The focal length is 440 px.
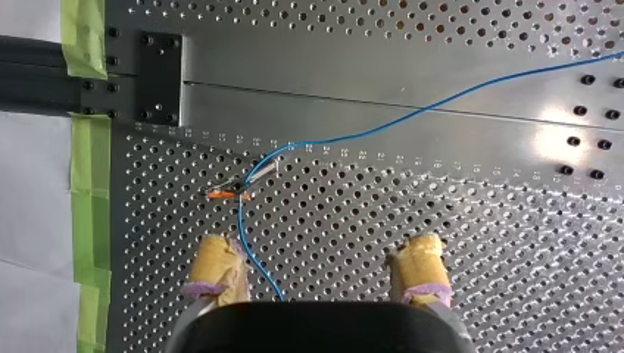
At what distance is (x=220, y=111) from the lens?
19.46 inches

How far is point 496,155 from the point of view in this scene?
0.46 meters

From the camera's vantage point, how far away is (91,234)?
54.9 centimetres

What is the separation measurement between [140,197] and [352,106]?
27.3cm

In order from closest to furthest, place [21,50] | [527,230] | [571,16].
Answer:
[571,16], [527,230], [21,50]

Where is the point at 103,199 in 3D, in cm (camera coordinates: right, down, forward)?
(-25.4, 1.3, 53.7)

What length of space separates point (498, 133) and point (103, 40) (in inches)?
17.24

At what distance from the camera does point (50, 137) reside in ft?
1.75

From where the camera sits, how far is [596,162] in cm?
44.8

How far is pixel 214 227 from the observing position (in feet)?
1.72

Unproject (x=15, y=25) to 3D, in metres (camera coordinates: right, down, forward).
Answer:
(-0.339, -0.186, 0.503)

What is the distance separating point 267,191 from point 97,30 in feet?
0.85

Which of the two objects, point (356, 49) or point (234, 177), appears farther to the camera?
point (234, 177)

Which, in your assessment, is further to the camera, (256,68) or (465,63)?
(256,68)

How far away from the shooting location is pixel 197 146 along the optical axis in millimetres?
506

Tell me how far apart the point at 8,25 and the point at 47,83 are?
7.5cm

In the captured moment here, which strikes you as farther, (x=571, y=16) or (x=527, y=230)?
(x=527, y=230)

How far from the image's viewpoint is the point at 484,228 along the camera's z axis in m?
0.48

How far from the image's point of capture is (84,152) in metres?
0.53

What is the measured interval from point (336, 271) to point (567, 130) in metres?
0.28

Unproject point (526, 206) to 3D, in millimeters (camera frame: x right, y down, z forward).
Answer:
(223, 19, 467)

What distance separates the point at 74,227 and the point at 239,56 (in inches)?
11.69

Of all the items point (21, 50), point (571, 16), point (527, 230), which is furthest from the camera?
point (21, 50)
